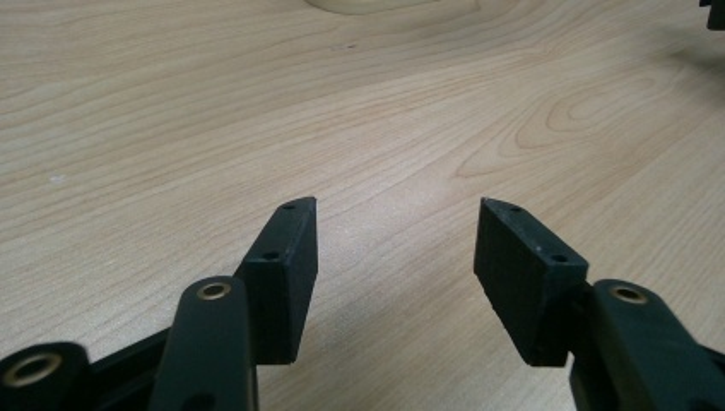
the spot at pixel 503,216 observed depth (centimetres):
9
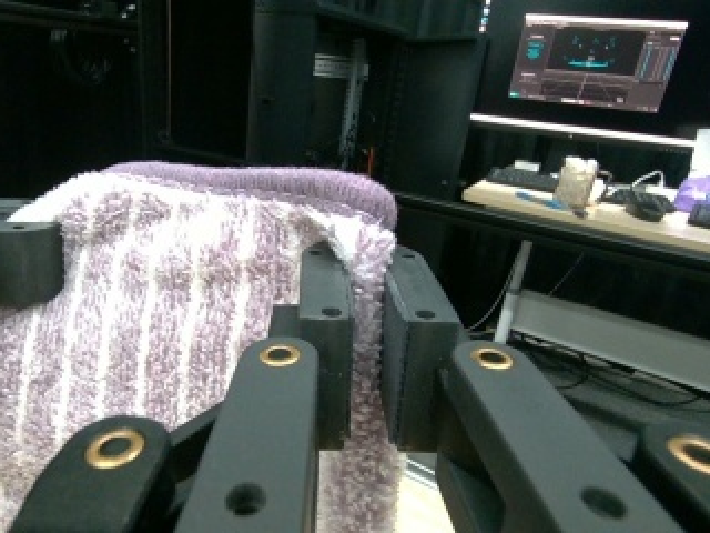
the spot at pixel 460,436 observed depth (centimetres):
7
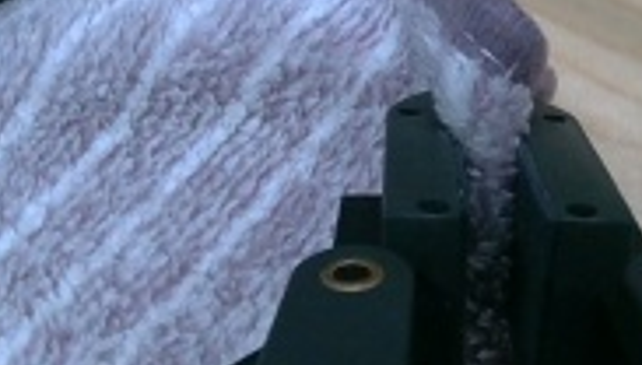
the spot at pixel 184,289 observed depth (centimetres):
10
